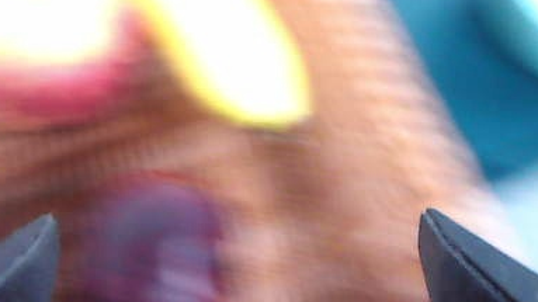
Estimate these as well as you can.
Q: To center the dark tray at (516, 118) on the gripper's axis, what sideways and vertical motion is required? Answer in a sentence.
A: The alignment correction needed for the dark tray at (516, 118) in the gripper's own frame is 5.2 inches right and 2.2 inches down.
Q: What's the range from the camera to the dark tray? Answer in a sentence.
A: In this image, the depth of the dark tray is roughly 12.2 inches.
